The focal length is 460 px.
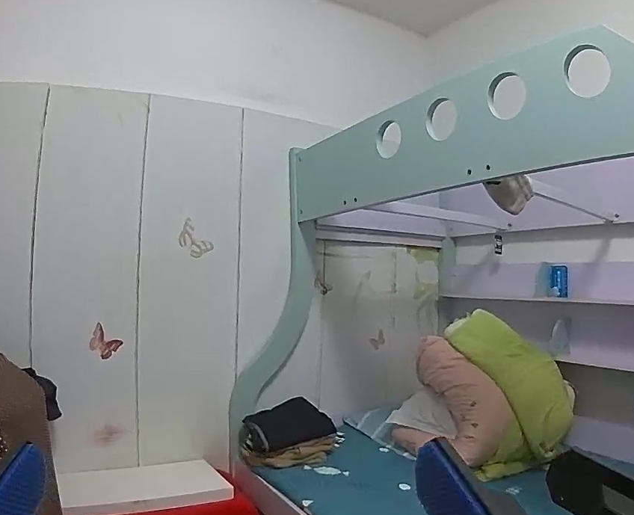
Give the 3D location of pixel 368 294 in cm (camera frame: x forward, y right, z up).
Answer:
(217.5, 24.6, -16.8)

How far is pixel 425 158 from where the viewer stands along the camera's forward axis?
130.2cm

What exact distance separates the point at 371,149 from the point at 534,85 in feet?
2.142

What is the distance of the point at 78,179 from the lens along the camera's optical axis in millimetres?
1530

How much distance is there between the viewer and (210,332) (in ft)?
5.804

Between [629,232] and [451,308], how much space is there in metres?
1.042

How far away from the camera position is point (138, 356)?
63.26 inches

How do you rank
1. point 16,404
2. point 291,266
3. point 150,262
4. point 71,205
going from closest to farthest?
1. point 16,404
2. point 71,205
3. point 150,262
4. point 291,266

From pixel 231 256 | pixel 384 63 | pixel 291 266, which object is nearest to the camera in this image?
pixel 231 256

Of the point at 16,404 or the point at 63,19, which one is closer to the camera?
the point at 16,404

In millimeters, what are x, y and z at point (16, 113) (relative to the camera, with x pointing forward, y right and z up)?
(1409, -1081, 582)

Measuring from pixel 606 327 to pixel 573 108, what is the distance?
1.126 meters

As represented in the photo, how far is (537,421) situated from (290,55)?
74.42 inches

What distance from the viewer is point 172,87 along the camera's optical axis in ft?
5.793

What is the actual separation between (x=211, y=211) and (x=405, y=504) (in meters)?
1.292

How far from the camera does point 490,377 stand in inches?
62.93

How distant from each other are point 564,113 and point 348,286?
1.365m

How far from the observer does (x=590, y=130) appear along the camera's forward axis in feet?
2.784

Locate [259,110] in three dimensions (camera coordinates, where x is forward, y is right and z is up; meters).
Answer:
(1.975, -0.234, 0.655)

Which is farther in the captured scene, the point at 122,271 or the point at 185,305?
the point at 185,305

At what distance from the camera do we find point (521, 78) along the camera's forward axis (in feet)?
3.282

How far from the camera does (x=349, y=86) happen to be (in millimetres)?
2270

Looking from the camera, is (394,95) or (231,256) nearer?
(231,256)
